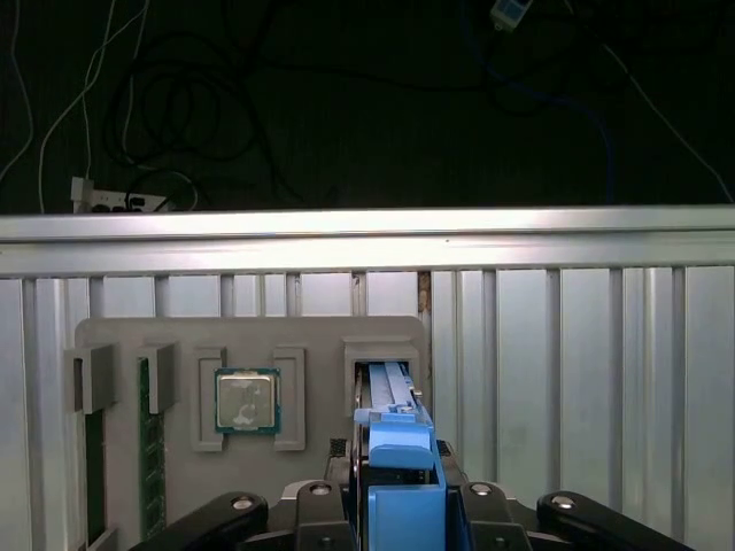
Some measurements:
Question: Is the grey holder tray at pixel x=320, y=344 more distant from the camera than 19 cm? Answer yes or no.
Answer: Yes

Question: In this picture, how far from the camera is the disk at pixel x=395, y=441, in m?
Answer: Roughly 0.130 m from the viewpoint.

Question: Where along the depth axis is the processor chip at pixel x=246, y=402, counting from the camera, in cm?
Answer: Maybe 25.6 cm.

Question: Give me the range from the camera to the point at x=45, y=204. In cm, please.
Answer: Roughly 110.3 cm.

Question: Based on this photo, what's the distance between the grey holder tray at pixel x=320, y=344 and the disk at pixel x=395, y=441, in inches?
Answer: roughly 5.7 in

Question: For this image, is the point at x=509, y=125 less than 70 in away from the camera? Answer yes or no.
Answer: Yes

